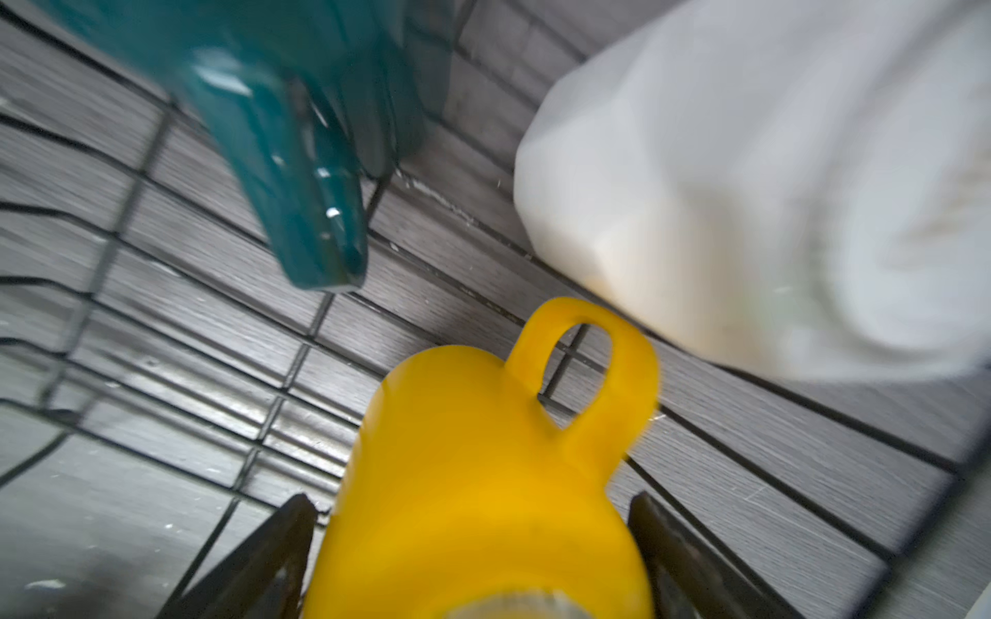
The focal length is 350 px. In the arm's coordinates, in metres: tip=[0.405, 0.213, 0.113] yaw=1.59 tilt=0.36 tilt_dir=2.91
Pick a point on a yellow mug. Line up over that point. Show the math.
Yellow mug: at (476, 525)
Spot straight below the gripper: (453, 391)
Gap right in the image: about -0.001 m
Gap up in the image: about 0.016 m (measured parallel to the ground, though from here the point appears below the landing spot)
Image right, in the arm's axes = (cos(yaw), sin(yaw)) = (cos(1.59), sin(1.59)) = (-0.019, 1.000)
Image up, in the arm's axes = (-sin(yaw), cos(yaw)) = (-1.000, -0.019)
Move = gap right * image right + gap up * image up = -0.001 * (-0.019, 1.000) + 0.016 * (-1.000, -0.019) = (-0.016, -0.001) m
New position = tip + move = (0.405, 0.213) + (-0.016, -0.001) = (0.389, 0.212) m
Length of the move = sqrt((-0.016)^2 + (-0.001)^2) = 0.016 m
Lined up already (within 0.02 m)? 0.016 < 0.02, so yes
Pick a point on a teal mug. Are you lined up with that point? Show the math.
Teal mug: at (315, 82)
Spot straight below the gripper: (453, 391)
Gap right in the image: about -0.029 m
Gap up in the image: about 0.093 m
Image right, in the arm's axes = (cos(yaw), sin(yaw)) = (cos(1.59), sin(1.59)) = (-0.019, 1.000)
Image up, in the arm's axes = (-sin(yaw), cos(yaw)) = (-1.000, -0.019)
Move = gap right * image right + gap up * image up = -0.029 * (-0.019, 1.000) + 0.093 * (-1.000, -0.019) = (-0.092, -0.031) m
New position = tip + move = (0.405, 0.213) + (-0.092, -0.031) = (0.313, 0.182) m
Length of the move = sqrt((-0.092)^2 + (-0.031)^2) = 0.097 m
Lined up (within 0.02 m)? 0.097 >= 0.02, so no
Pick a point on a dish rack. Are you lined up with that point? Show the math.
Dish rack: at (136, 381)
Spot straight below the gripper: (453, 391)
Gap right in the image: about -0.151 m
Gap up in the image: about 0.012 m
Image right, in the arm's axes = (cos(yaw), sin(yaw)) = (cos(1.59), sin(1.59)) = (-0.019, 1.000)
Image up, in the arm's axes = (-sin(yaw), cos(yaw)) = (-1.000, -0.019)
Move = gap right * image right + gap up * image up = -0.151 * (-0.019, 1.000) + 0.012 * (-1.000, -0.019) = (-0.009, -0.151) m
New position = tip + move = (0.405, 0.213) + (-0.009, -0.151) = (0.396, 0.062) m
Length of the move = sqrt((-0.009)^2 + (-0.151)^2) = 0.151 m
Lined up (within 0.02 m)? 0.151 >= 0.02, so no
